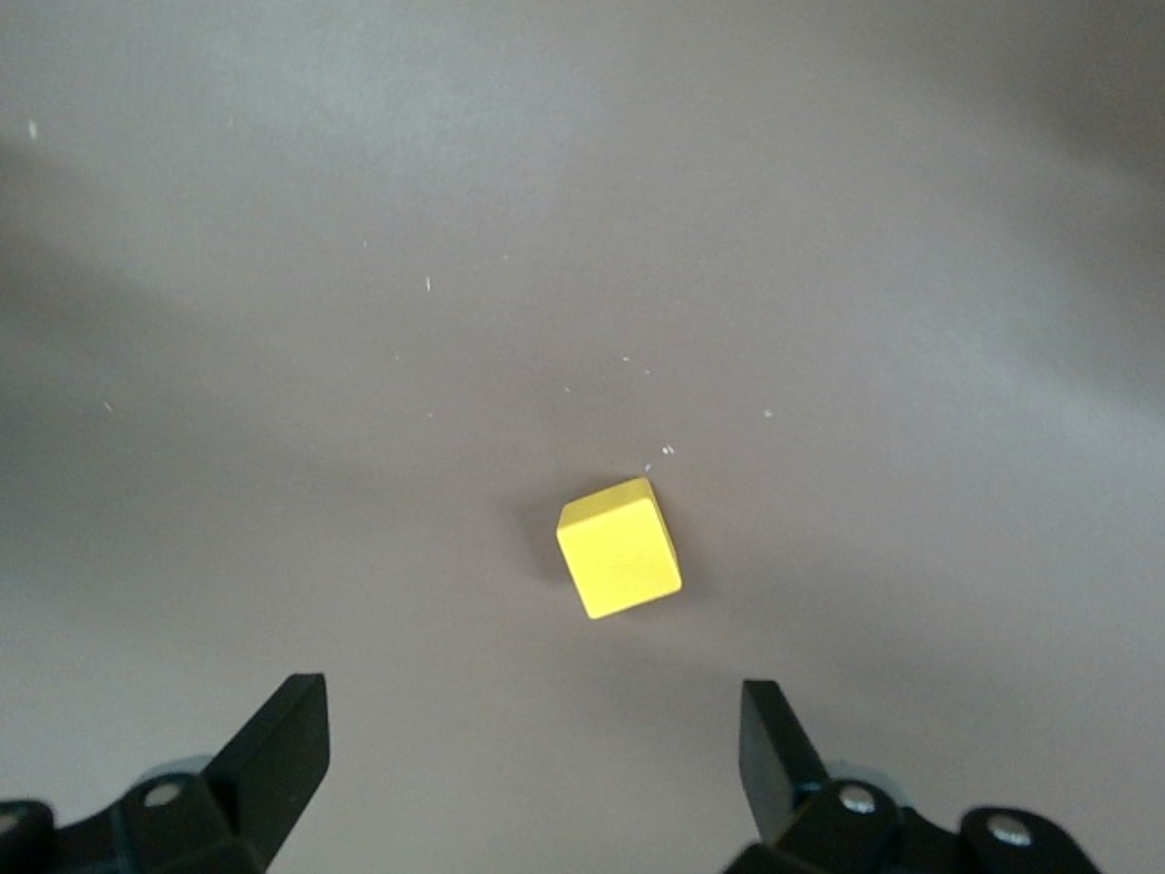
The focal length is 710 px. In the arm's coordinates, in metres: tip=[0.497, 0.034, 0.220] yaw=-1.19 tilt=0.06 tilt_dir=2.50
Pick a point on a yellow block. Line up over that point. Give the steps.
Yellow block: pixel (612, 532)
Going straight down, the gripper lands at: (582, 494)
Error right in the image ≈ 0.017 m
Error up in the image ≈ -0.010 m
Image right, in the arm's axes = (cos(yaw), sin(yaw)) = (cos(-1.19), sin(-1.19)) = (0.372, -0.928)
Image up, in the arm's axes = (-sin(yaw), cos(yaw)) = (0.928, 0.372)
Move = error right · image right + error up · image up = 0.017 · (0.372, -0.928) + (-0.010) · (0.928, 0.372) = (-0.003, -0.019) m
New position = tip + move = (0.497, 0.034) + (-0.003, -0.019) = (0.494, 0.015) m
Length of the move = √((-0.003)² + (-0.019)²) = 0.019 m
Already lined up (within 0.02 m)? 0.019 < 0.02, so yes
